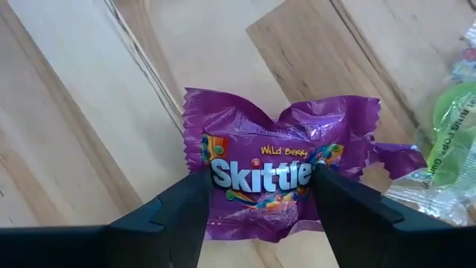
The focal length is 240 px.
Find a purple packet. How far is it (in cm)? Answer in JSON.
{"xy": [262, 152], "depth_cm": 9.2}
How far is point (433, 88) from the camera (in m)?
0.100
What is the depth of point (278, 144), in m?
0.091
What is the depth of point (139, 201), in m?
0.123
